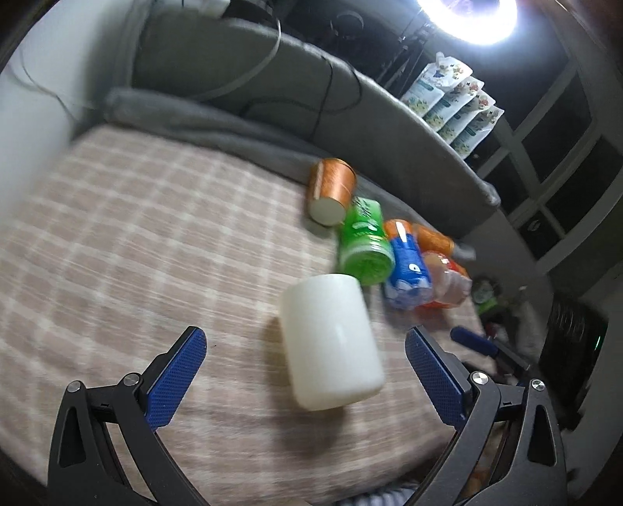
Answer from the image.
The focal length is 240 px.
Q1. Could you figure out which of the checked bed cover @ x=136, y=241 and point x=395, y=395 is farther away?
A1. point x=395, y=395

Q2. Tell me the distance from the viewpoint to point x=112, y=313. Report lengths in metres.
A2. about 0.140 m

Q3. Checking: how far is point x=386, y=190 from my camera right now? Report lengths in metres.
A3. about 0.450 m

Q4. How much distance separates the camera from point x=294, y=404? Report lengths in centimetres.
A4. about 17.6 cm

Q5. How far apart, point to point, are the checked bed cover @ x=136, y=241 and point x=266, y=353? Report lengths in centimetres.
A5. about 15.8 cm

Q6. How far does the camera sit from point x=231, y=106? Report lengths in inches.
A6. about 12.3 in

